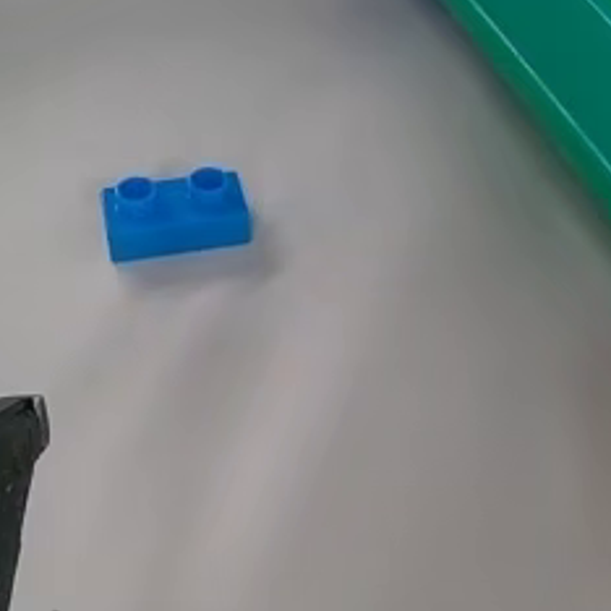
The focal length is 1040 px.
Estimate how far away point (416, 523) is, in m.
0.200
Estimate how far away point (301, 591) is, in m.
0.190
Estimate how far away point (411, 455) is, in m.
0.209
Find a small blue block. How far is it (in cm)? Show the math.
Position in the image: (197, 212)
Edges: (104, 223), (246, 202)
Apparent size = sqrt((246 - 104)**2 + (223 - 202)**2) = 144 px
True size ~ 3.2 cm
Distance from the camera = focal length * true size / apparent size = 1040 * 3.2 / 144 = 23.1 cm
